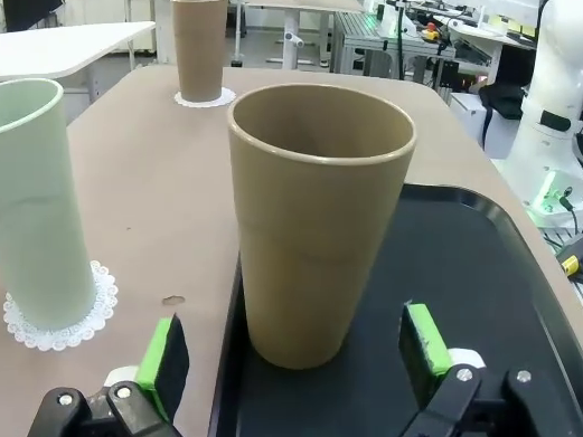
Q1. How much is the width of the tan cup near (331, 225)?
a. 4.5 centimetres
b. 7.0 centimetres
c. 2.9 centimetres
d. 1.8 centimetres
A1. b.

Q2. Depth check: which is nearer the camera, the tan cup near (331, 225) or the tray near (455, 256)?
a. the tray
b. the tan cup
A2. b.

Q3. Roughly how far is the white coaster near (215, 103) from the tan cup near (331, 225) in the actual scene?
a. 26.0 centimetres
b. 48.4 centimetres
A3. b.

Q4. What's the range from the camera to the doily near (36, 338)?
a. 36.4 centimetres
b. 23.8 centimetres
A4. b.

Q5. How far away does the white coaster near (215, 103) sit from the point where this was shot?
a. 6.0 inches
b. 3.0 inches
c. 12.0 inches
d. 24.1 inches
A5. d.

